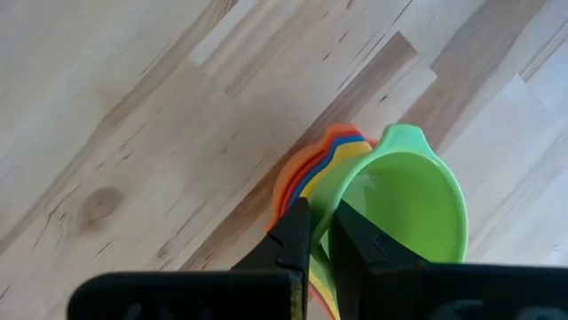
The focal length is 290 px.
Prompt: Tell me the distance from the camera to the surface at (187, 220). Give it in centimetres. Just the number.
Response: 19.3

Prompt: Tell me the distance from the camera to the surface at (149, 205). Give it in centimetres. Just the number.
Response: 18.8

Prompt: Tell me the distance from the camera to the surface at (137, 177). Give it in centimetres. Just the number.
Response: 18.5

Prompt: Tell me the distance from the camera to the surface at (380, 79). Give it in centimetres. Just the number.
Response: 20.1

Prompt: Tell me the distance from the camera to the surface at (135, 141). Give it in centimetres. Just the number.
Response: 18.2

